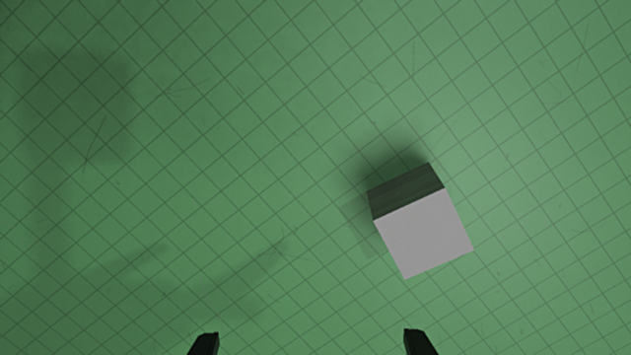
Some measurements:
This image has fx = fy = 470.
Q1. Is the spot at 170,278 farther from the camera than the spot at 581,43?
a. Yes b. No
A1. a

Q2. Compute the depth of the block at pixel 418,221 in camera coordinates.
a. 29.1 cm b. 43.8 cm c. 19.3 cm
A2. c

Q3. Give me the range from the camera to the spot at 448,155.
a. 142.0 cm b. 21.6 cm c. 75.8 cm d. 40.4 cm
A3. b

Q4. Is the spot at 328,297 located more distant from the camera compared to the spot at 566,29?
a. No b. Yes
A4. b

